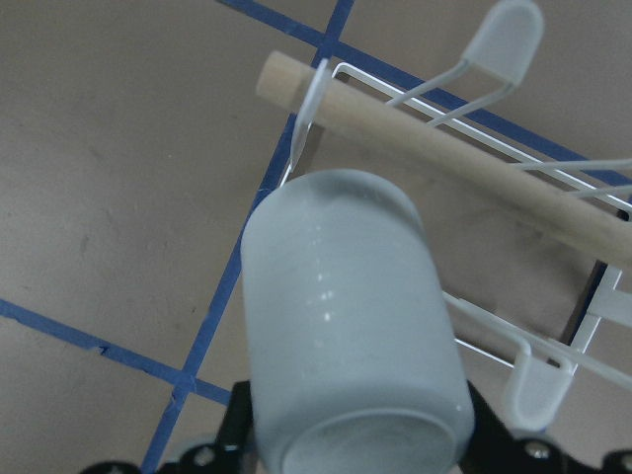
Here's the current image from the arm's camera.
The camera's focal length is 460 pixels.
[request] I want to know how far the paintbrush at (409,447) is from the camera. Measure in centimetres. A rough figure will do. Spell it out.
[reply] Can't see any paintbrush.
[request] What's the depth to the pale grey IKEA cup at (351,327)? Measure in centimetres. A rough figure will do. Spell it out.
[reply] Twelve centimetres.
